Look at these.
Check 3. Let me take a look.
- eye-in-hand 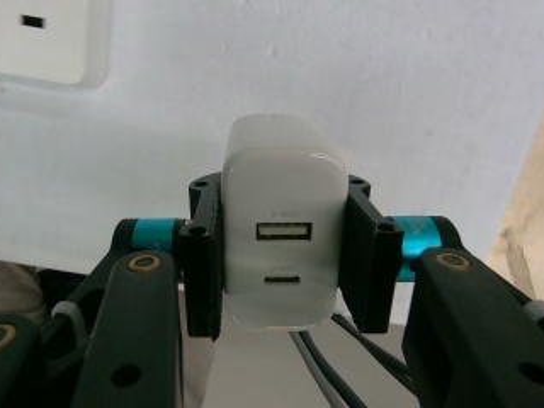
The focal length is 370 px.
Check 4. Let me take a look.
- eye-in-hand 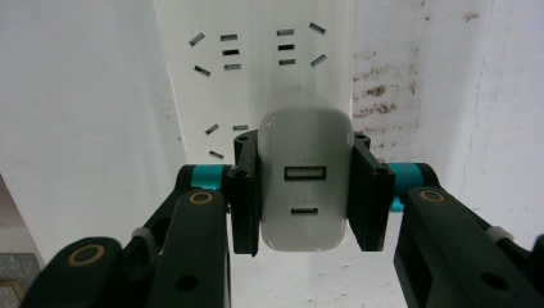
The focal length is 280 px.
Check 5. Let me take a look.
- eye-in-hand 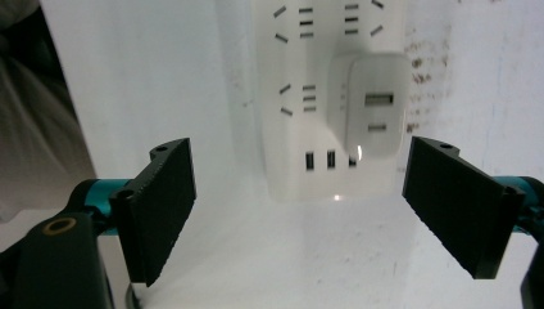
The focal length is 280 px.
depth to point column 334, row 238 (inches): 9.4
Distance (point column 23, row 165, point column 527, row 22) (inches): 19.7
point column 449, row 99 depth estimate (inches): 7.9
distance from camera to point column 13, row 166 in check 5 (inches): 13.1
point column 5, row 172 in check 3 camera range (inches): 9.1
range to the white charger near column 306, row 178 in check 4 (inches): 3.7
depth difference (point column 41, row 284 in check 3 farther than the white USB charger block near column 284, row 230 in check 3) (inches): 16.5
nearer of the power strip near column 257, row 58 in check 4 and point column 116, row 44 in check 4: power strip near column 257, row 58 in check 4
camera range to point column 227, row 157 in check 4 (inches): 5.7
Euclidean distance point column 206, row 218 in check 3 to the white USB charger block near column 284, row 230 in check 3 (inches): 0.8
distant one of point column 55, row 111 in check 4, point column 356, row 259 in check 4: point column 356, row 259 in check 4
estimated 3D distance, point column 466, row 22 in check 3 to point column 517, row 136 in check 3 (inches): 3.1
